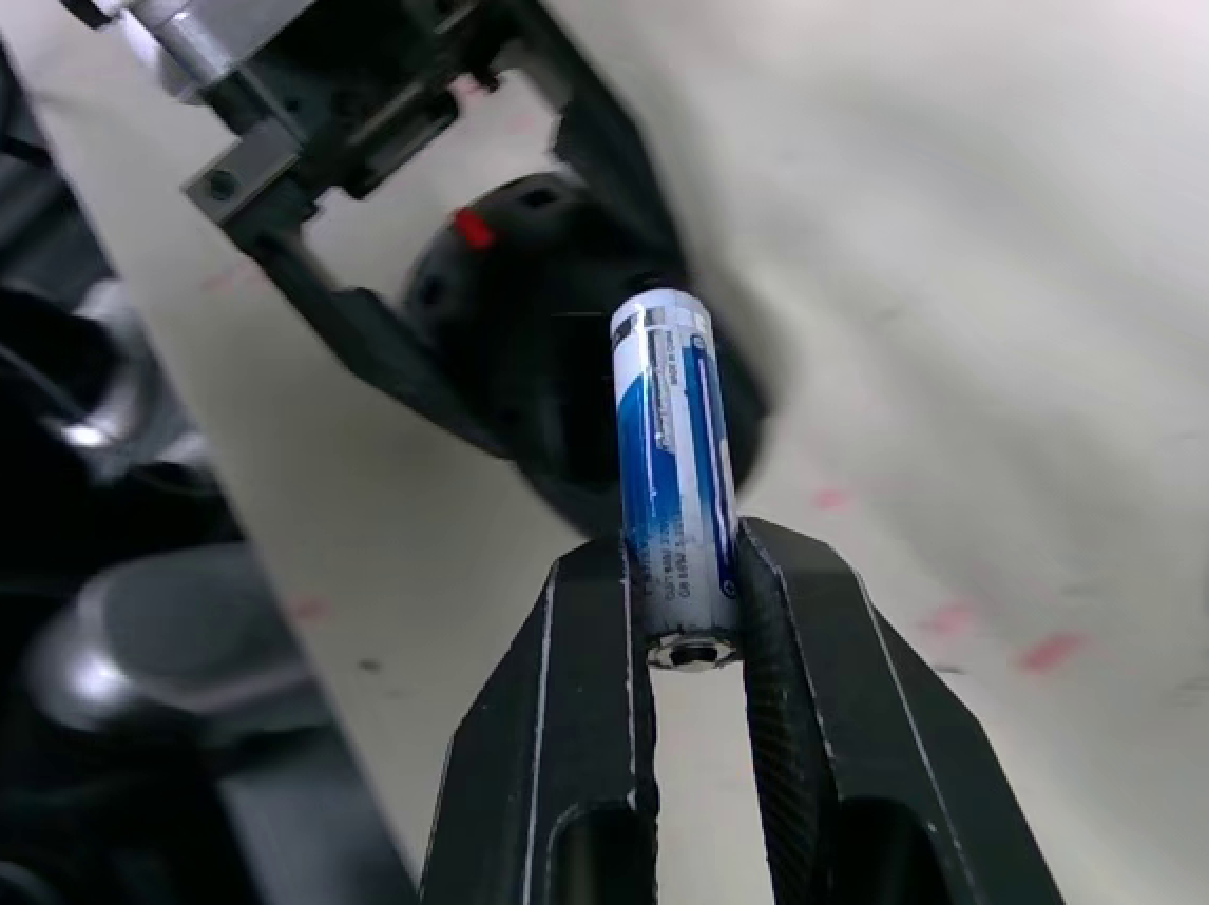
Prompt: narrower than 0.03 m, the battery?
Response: yes

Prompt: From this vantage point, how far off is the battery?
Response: 0.098 m

